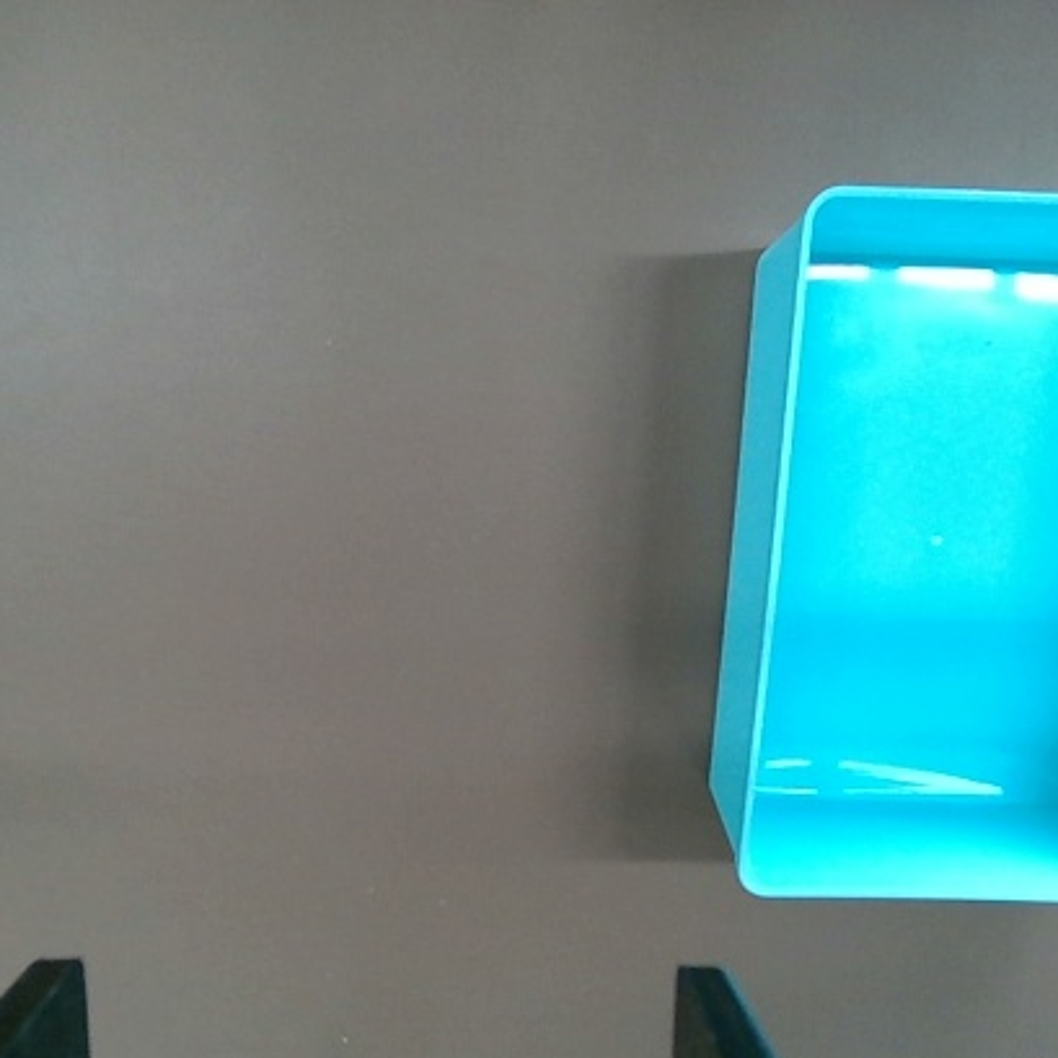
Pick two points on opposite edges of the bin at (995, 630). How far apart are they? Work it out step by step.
Physical size: about 32.1 cm
Edges: (987, 901), (1010, 192)
Size in pixels = sqrt((1010 - 987)^2 + (901 - 192)^2) = 709 px
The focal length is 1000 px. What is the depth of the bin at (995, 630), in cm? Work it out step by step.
Depth = focal length * physical size / size in pixels = 1000 * 32.1 / 709 = 45.3 cm
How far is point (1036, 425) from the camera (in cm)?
53.0
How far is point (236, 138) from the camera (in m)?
0.50
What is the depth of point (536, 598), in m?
0.55
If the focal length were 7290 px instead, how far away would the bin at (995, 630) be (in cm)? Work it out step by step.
Depth = focal length * physical size / size in pixels = 7290 * 32.1 / 709 = 330.1 cm
